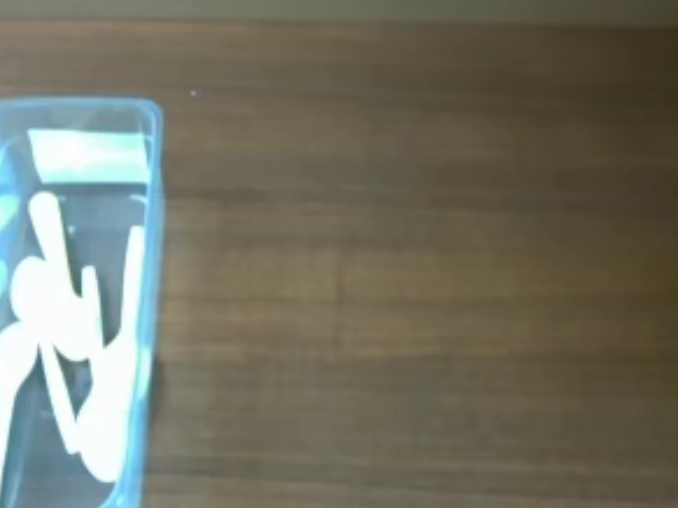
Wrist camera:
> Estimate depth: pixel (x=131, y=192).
Roughly 63cm.
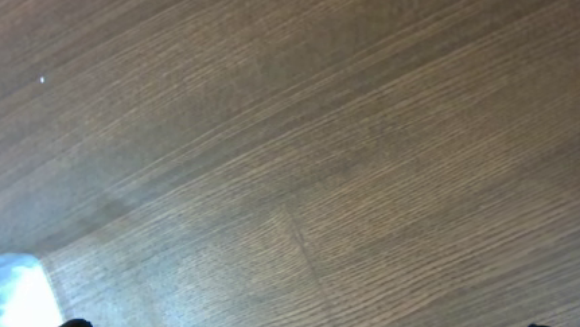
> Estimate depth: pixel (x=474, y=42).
Roughly 28cm.
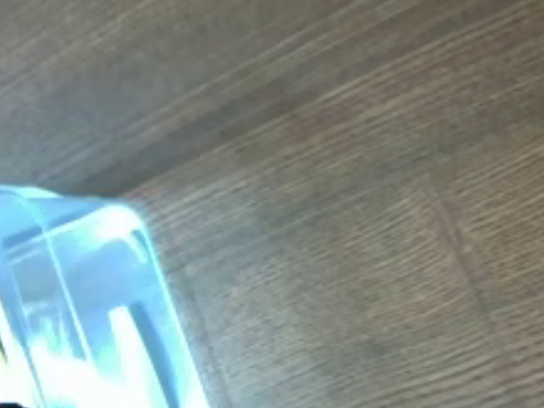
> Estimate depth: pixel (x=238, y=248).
Roughly 32cm.
